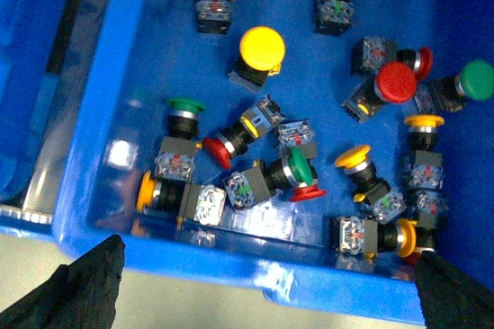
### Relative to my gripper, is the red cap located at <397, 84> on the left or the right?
right

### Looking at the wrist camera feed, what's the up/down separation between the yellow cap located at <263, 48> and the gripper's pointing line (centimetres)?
up: 0.9

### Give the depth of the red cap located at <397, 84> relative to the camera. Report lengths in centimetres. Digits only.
31.7

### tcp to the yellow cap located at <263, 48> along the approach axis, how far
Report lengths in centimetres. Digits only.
24.5

